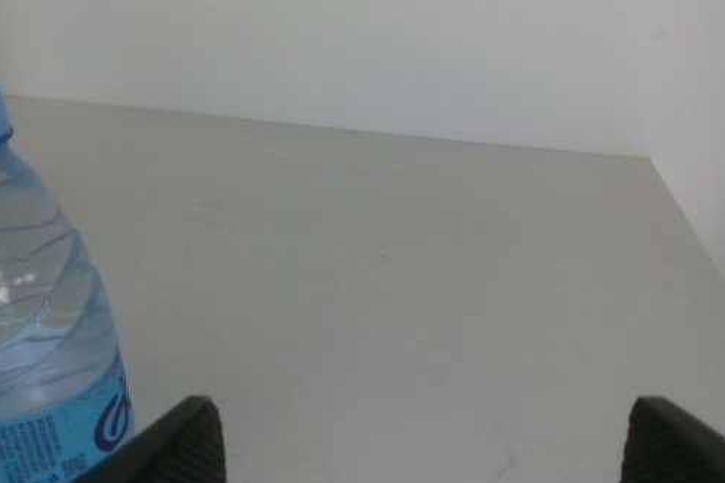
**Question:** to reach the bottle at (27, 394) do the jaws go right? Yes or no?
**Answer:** no

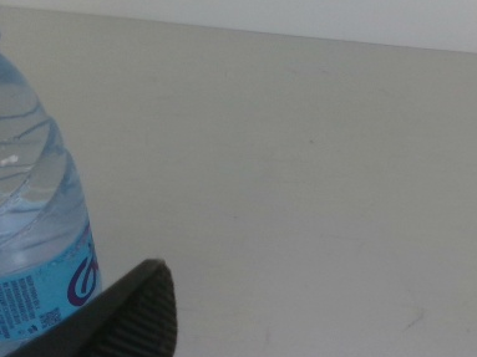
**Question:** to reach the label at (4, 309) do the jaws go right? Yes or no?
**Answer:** no

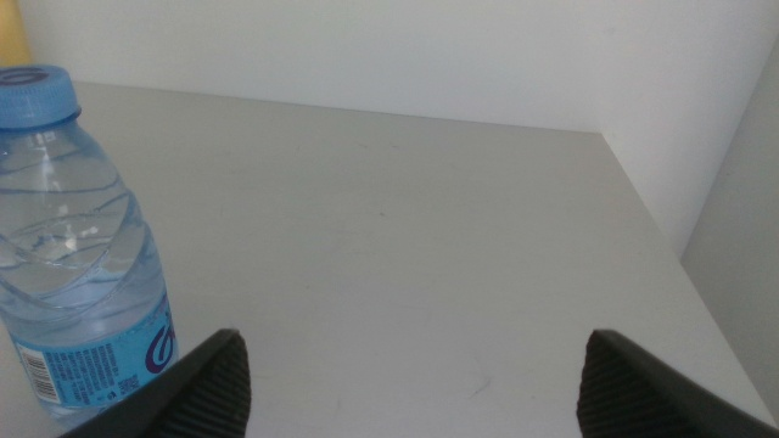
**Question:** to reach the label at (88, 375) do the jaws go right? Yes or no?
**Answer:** no

